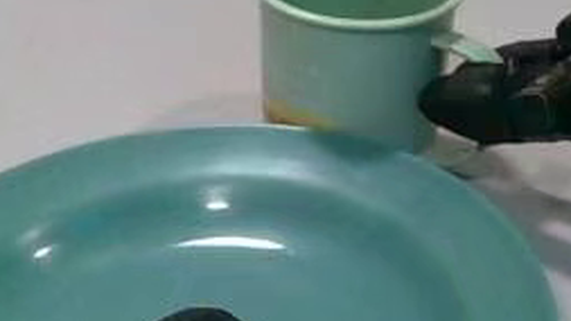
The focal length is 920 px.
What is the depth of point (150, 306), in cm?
31.8
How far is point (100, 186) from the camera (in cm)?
34.3
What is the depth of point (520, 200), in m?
0.372
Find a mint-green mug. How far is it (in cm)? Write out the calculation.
Pixel: (337, 32)
Opposite edges: (262, 47), (486, 47)
Size in the image = 486 − 262 = 224 px
True size ≈ 8.6 cm
Depth = focal length × true size ÷ size in the image = 920 × 8.6 ÷ 224 = 35.3 cm
